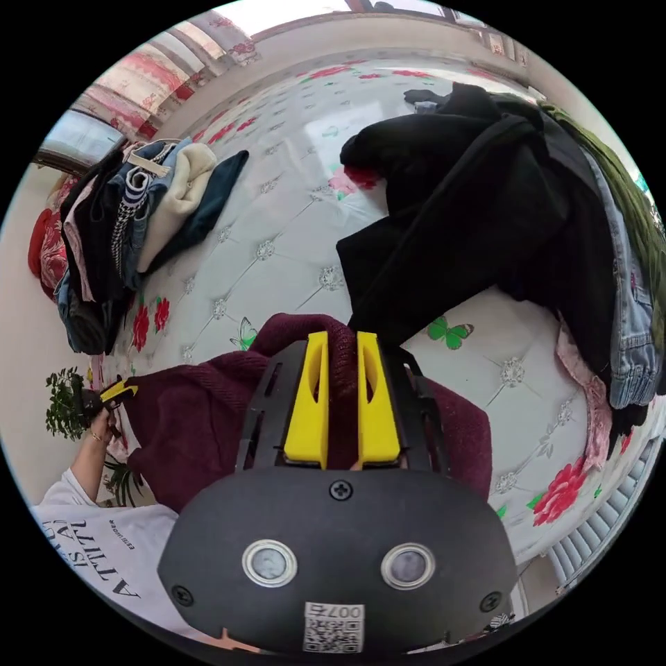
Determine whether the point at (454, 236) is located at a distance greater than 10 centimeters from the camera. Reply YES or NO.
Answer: YES
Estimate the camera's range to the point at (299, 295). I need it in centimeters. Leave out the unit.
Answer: 27.9
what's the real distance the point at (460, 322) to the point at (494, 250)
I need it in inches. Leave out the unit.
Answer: 3.9
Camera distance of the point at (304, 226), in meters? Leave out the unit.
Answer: 0.289
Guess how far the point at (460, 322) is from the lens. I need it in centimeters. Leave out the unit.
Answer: 21.6
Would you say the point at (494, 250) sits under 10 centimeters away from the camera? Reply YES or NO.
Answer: NO
